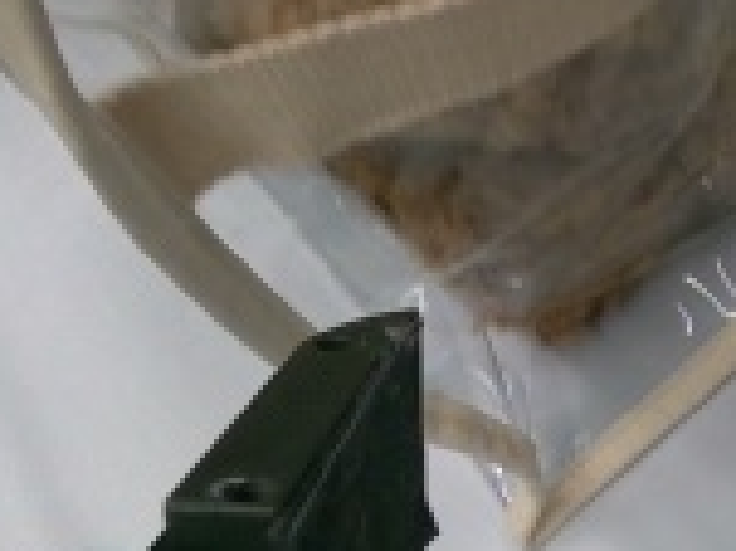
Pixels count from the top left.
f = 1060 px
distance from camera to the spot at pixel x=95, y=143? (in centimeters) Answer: 15.3 cm
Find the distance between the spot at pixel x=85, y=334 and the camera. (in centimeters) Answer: 37.6 cm
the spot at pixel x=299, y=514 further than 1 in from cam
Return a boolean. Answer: true
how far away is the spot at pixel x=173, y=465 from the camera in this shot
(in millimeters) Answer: 334 mm
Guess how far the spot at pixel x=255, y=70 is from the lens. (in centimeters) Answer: 15.6 cm
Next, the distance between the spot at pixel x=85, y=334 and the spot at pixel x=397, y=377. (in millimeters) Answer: 297 mm
